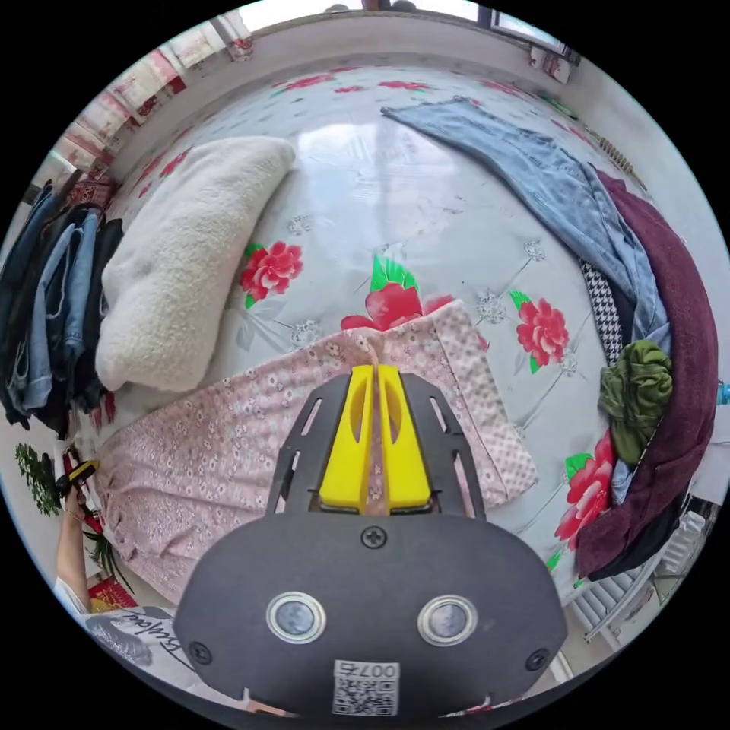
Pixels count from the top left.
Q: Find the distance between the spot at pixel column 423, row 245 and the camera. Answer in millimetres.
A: about 216 millimetres
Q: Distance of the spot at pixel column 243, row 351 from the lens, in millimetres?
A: about 226 millimetres
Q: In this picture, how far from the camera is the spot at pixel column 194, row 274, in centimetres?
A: about 15.1 centimetres
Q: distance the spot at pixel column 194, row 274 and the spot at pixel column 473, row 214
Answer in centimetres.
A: about 33.1 centimetres
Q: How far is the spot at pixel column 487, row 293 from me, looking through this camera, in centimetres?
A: about 20.7 centimetres
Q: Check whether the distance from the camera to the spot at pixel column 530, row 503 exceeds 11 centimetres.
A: yes
